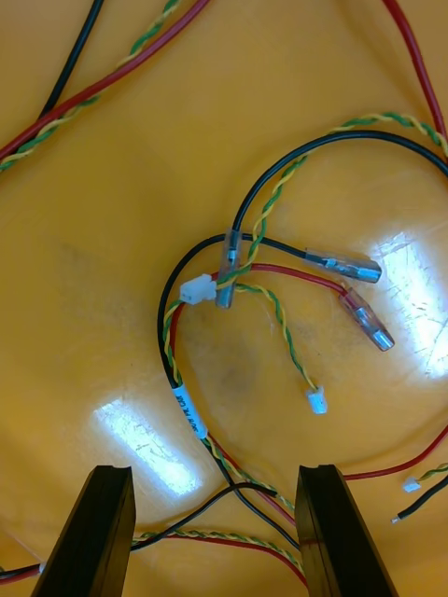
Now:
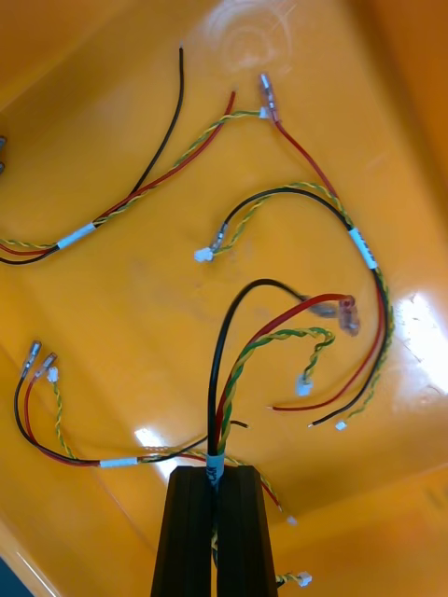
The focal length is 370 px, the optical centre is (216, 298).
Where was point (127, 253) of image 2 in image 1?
[51, 237]
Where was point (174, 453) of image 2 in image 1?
[161, 533]
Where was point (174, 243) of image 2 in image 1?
[141, 216]
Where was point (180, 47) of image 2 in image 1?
out of view
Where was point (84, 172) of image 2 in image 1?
out of view
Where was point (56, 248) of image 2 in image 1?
out of view
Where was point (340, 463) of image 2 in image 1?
[406, 529]
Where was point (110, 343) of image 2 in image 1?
[41, 391]
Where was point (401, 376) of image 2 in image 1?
out of view
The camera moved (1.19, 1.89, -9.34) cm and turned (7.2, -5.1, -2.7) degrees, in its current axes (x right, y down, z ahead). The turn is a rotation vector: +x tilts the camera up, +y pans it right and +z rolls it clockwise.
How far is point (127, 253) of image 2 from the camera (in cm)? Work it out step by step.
Match in image 1: (51, 237)
Lens distortion: small
Corrected for the turn = (51, 237) rotated by (-7.2, 5.1, 2.7) degrees = (93, 279)
Disparity in x = 93 - 127 = -34 px
Pixels from centre = 93 - 216 = -123 px
Depth = (focal length * move right - pixels from centre * move ahead) / disparity = (370 * 1.19 - (-123) * (-9.34)) / (-34) = (440.3 - 1148.82) / (-34) = -708.52 / (-34) = 20.8 cm
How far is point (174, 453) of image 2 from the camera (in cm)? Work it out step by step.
Match in image 1: (161, 533)
Lens distortion: small
Corrected for the turn = (161, 533) rotated by (-7.2, 5.1, 2.7) degrees = (178, 599)
Disparity in y = 599 - 453 = 146 px
Pixels from centre = 599 - 298 = 301 px
Depth = (focal length * move down - pixels from centre * move ahead) / disparity = (370 * 1.89 - 301 * (-9.34)) / 146 = (699.3 - (-2811.34)) / 146 = 3510.64 / 146 = 24.0 cm
